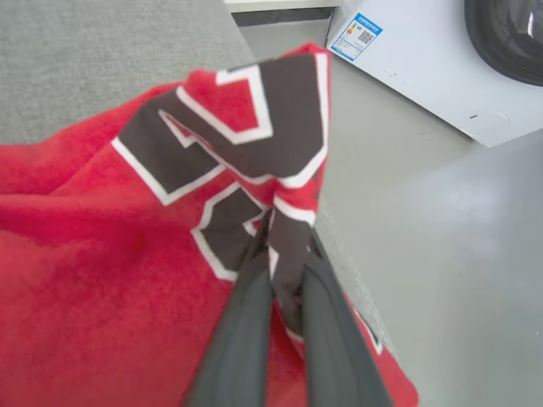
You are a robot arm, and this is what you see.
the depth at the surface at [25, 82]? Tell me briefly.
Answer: Somewhere near 11.4 centimetres.
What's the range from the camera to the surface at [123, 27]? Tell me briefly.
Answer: Close to 14.2 centimetres.
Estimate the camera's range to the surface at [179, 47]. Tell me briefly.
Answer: Somewhere near 15.6 centimetres.
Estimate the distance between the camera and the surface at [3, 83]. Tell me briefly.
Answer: Somewhere near 11.1 centimetres.
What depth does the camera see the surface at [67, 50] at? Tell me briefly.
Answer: 12.5 centimetres from the camera.
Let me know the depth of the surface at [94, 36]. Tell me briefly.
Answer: Roughly 13.3 centimetres.
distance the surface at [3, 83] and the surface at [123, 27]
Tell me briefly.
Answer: Roughly 6.3 centimetres in a straight line.
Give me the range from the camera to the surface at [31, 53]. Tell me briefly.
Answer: About 11.9 centimetres.
